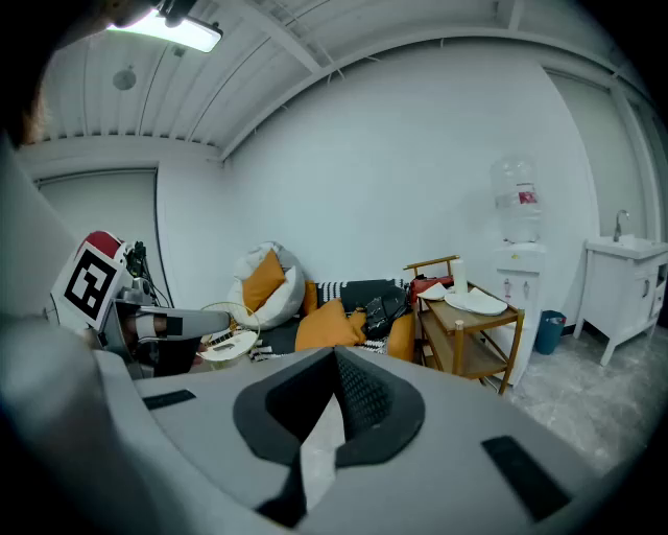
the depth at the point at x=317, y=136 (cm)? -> Estimated at 128.2 centimeters.
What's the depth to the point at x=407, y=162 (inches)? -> 38.7 inches from the camera.
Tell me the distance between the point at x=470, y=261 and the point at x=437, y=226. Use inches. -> Best guess: 13.4 inches.
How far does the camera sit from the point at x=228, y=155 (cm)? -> Looks like 191.8 centimeters.
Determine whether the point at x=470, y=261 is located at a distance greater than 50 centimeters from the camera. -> yes
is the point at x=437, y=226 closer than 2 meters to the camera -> yes
